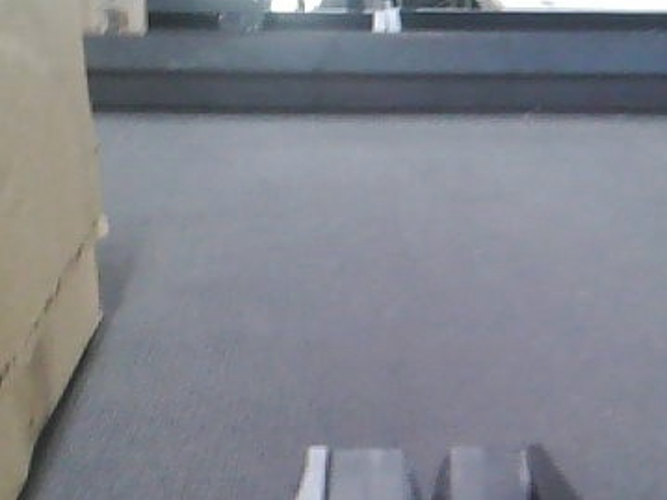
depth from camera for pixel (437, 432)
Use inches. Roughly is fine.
16 inches
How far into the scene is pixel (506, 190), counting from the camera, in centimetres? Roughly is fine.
72 centimetres
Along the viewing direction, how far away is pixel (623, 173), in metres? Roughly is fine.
0.75 metres
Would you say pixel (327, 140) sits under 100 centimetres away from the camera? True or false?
true
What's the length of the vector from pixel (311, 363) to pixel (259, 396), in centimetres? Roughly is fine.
4 centimetres
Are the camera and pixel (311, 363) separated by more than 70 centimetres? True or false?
false
